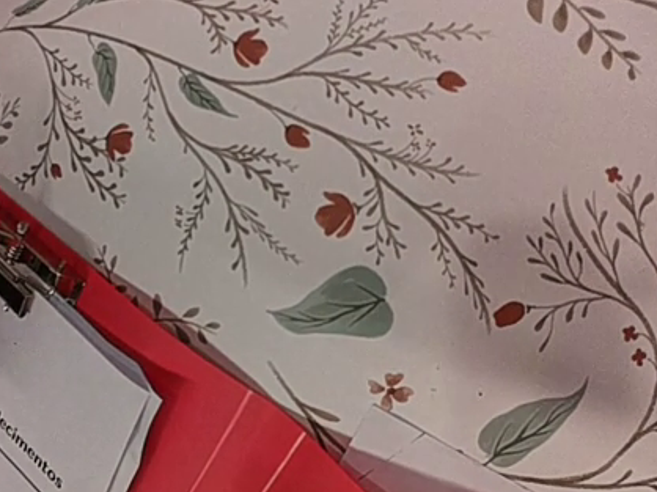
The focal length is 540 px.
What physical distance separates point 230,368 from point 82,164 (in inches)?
3.41

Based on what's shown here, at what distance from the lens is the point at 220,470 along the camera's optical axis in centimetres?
15.2

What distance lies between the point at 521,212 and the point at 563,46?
0.149ft

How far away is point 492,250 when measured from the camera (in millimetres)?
132

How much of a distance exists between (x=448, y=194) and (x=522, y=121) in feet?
0.089

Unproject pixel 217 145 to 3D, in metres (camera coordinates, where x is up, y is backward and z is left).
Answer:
(0.030, -0.154, 0.032)

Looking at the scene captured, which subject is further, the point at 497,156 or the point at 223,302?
the point at 223,302

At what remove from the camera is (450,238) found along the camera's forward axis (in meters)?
0.135

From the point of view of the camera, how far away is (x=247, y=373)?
6.03 inches

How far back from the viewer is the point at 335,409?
5.72 inches

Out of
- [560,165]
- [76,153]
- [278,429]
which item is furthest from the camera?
[76,153]

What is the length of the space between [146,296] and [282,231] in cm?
5.1

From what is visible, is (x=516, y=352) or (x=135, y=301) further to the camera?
(x=135, y=301)

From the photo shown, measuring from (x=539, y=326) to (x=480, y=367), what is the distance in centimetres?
1.9

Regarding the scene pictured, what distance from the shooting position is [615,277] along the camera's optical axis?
0.403ft

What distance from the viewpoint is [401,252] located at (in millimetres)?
139

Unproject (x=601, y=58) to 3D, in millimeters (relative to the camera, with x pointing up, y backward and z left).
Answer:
(49, -122, -71)

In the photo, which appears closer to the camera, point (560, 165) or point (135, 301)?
point (560, 165)

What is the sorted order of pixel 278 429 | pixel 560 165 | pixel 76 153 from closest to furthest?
pixel 560 165 < pixel 278 429 < pixel 76 153

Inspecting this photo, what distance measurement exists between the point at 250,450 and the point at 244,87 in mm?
107

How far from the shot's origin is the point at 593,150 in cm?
12.4

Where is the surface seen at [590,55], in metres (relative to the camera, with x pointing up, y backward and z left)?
(0.050, -0.123, -0.068)

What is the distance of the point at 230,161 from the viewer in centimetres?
15.3
